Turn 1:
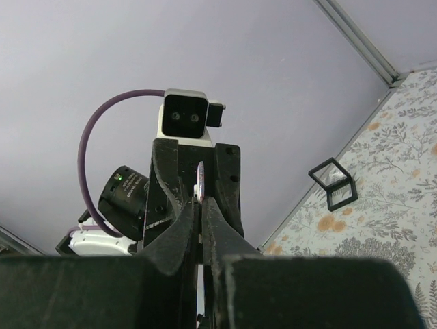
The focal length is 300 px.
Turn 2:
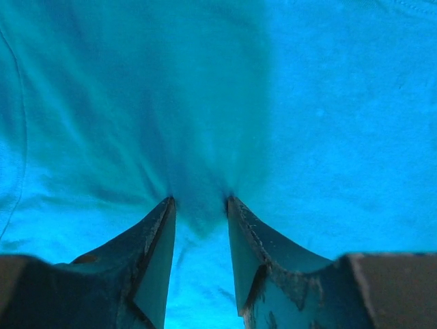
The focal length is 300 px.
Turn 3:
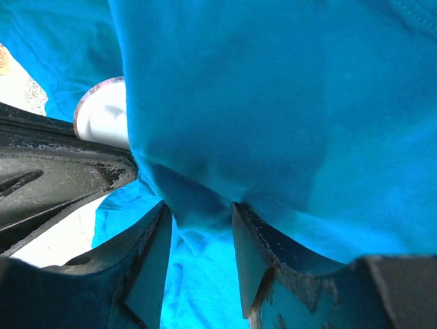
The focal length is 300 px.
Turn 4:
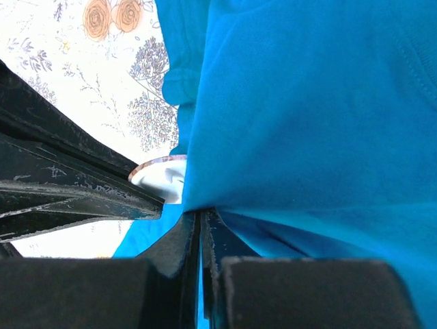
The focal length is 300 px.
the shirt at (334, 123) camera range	16.8 cm
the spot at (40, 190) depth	10.0 cm
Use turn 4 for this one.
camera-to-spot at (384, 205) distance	16.8 cm
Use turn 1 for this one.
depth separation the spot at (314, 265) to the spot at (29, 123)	67.1 cm
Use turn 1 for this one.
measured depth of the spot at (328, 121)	89.4 cm
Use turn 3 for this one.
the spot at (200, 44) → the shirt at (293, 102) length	4.7 cm
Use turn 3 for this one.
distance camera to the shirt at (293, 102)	13.0 cm
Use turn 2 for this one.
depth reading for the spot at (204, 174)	14.1 cm
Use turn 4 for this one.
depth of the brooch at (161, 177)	12.4 cm
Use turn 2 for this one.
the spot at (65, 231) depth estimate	14.5 cm
